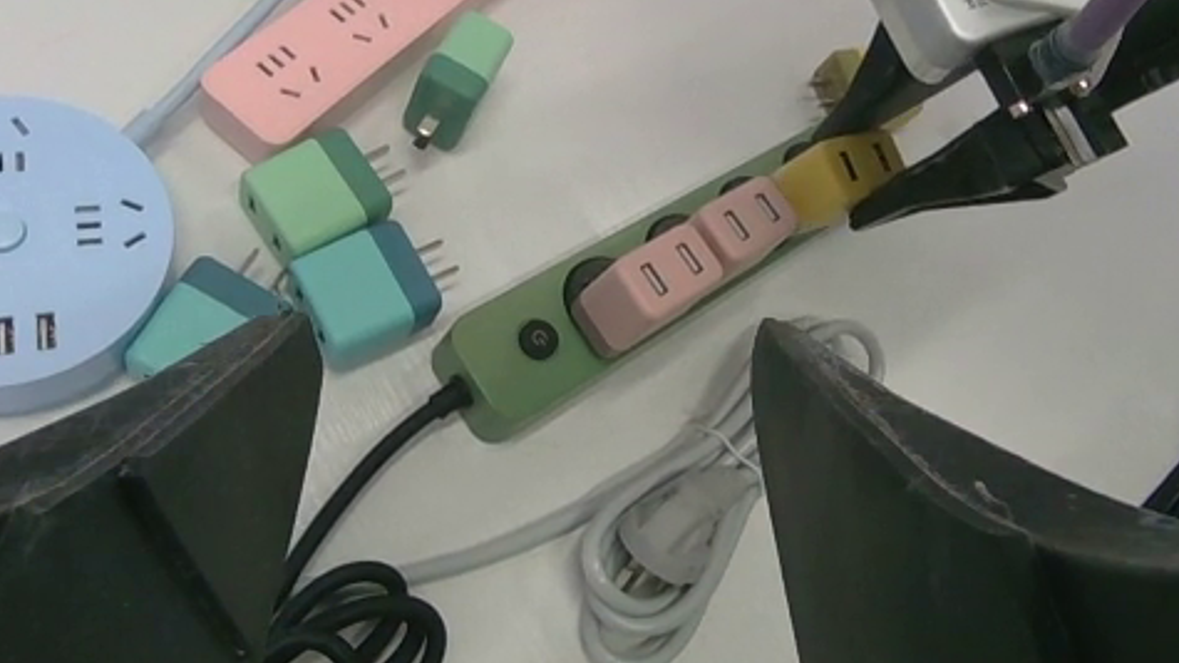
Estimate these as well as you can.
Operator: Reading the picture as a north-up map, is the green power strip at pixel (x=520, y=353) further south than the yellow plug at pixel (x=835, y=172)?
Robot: yes
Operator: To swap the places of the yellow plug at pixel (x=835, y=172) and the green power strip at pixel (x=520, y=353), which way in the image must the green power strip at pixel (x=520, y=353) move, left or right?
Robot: right
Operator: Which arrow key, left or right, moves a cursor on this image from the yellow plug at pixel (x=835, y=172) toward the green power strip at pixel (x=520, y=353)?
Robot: left
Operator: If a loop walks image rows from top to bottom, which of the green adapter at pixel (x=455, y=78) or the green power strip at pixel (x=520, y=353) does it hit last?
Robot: the green power strip
